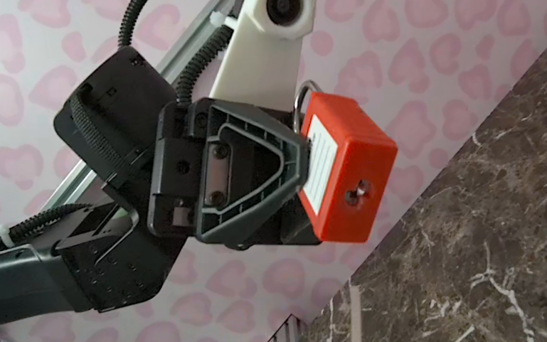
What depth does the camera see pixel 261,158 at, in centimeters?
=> 23.9 centimeters
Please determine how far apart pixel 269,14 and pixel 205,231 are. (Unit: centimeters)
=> 11.1 centimeters
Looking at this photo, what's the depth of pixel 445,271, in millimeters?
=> 545 millimeters
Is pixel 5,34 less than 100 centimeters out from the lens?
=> yes
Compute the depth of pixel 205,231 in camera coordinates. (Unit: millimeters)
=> 241 millimeters
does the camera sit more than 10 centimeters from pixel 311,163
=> yes
